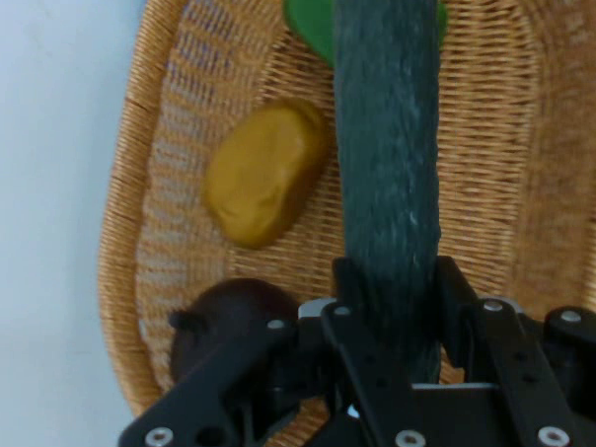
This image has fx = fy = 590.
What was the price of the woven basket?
Can't tell from the photo.
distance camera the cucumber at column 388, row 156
About 17.6 cm from the camera.
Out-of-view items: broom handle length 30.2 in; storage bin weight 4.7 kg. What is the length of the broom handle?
The broom handle is 30.2 in long.
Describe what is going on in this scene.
A black gripper is around a long dark green item that looks like a cucumber, above a woven wicker basket. In the basket are a yellow-brown potato-like item, a dark rounded item and something bright green. A pale surface is visible to the left of the basket.
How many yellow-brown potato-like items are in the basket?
There is one yellow-brown potato-like item.
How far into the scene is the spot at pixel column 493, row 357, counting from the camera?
It's 12.0 cm away.
